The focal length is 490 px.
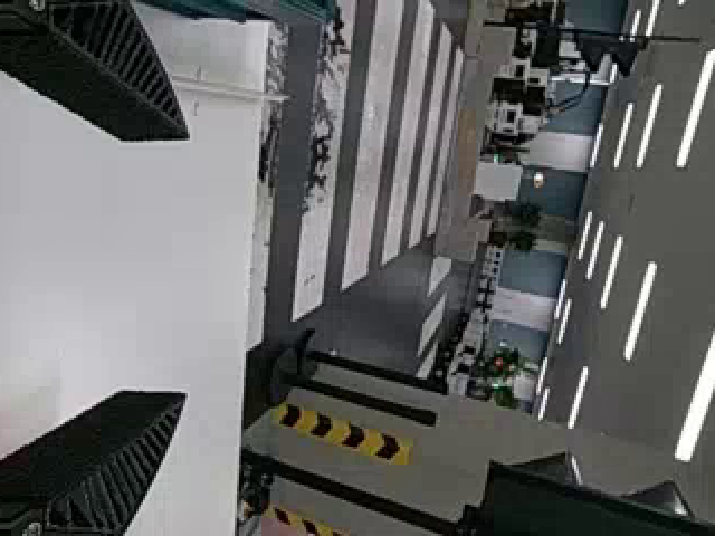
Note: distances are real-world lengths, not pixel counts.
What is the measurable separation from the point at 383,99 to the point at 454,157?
3.350 m

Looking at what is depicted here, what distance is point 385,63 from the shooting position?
330.1 cm

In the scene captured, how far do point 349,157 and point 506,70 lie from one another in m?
6.593

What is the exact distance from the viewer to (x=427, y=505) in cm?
231.8

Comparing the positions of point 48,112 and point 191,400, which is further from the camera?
point 191,400

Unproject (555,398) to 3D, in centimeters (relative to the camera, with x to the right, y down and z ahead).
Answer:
(429.6, 284.3, 1047.1)

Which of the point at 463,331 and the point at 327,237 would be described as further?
the point at 463,331

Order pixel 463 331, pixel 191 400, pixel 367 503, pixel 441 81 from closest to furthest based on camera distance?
1. pixel 191 400
2. pixel 367 503
3. pixel 441 81
4. pixel 463 331

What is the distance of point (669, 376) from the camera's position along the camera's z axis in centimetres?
450.1

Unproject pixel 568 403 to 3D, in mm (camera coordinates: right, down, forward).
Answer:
(3939, 2524, 8983)

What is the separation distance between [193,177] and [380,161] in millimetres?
3221

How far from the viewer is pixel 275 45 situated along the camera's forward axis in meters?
2.008

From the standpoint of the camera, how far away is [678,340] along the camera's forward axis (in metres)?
4.484

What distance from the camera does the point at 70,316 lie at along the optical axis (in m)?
0.436

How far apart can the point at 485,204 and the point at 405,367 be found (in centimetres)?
450.5

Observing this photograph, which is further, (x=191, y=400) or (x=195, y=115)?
(x=191, y=400)

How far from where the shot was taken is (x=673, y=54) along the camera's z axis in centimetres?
687.6

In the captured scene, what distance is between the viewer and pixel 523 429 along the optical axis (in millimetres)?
2867

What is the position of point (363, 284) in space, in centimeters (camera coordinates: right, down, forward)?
(4.7, 13.4, 388.8)

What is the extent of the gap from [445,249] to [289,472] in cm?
530.7

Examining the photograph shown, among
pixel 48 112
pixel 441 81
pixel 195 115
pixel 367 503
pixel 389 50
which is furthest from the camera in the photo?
pixel 441 81

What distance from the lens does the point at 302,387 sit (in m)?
2.615

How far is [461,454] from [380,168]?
212.4 cm
